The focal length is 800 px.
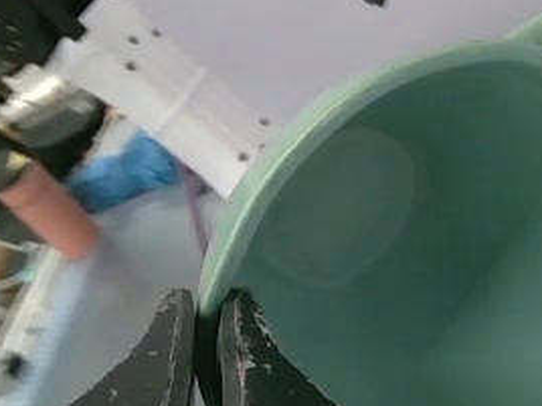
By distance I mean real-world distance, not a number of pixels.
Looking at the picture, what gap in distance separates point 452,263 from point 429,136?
3.3cm

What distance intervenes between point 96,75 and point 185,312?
0.45 metres

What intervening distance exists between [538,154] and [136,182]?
0.94 m

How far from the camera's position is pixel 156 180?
3.499 ft

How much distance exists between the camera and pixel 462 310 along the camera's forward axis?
0.20 m

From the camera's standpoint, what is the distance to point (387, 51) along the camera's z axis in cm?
85.9

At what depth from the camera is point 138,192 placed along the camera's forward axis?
1.10 meters

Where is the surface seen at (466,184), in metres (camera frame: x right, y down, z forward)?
(0.047, -0.004, 0.193)

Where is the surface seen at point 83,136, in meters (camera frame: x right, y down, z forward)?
(-0.405, -0.144, 1.692)

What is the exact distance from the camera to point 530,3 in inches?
31.12

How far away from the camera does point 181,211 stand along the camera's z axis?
0.99m

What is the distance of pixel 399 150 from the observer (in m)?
0.19

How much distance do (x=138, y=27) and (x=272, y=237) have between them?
393 mm

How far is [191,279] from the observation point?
2.858 ft

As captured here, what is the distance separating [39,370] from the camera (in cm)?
92.6

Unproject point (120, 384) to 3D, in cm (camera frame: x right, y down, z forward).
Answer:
(-1.8, 2.2, 9.4)

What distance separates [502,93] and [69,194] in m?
0.96
